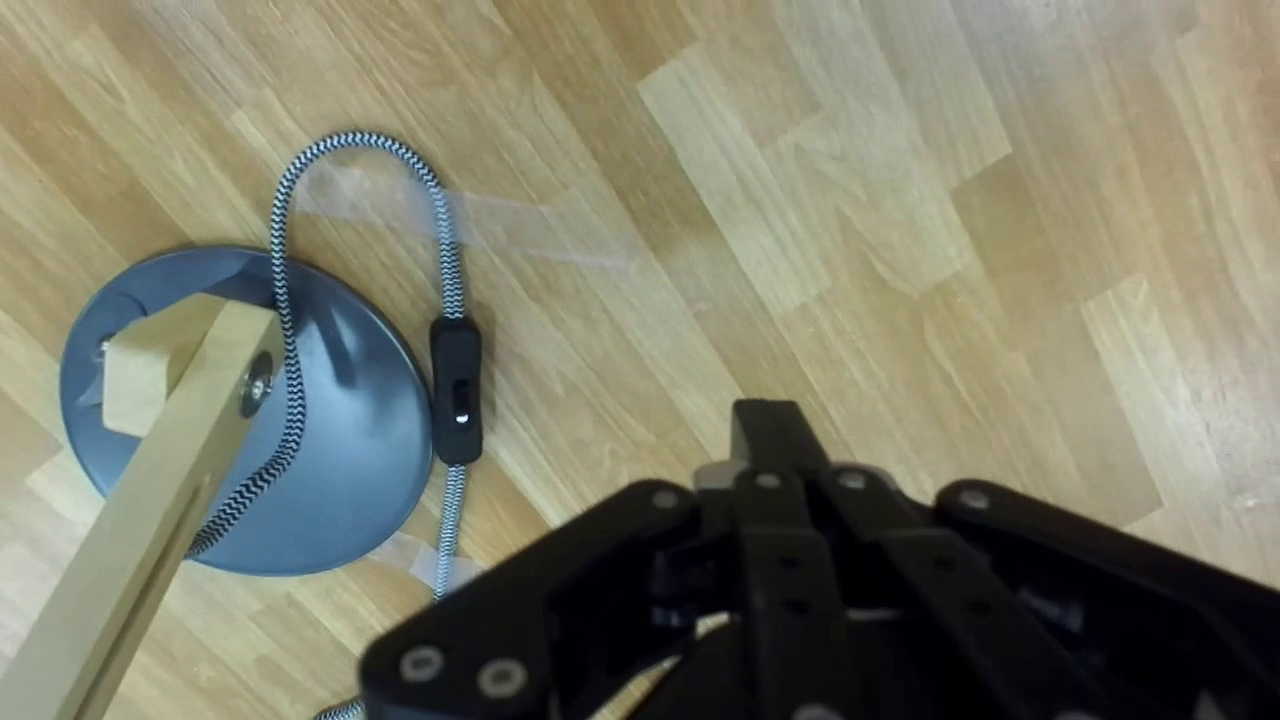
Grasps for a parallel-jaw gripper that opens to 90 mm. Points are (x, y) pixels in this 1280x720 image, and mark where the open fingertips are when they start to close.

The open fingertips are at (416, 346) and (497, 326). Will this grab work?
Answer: Yes

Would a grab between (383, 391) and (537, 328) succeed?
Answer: Yes

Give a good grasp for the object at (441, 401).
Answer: [[390, 321], [524, 326]]

